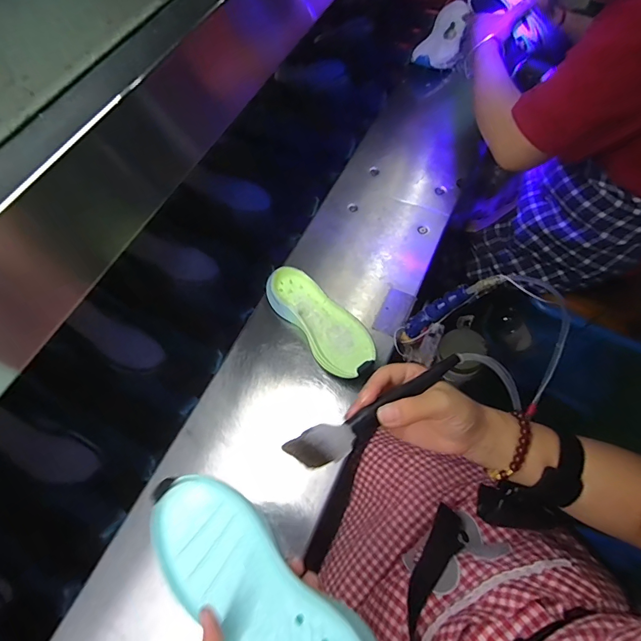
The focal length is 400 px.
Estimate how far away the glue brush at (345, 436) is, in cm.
31.8
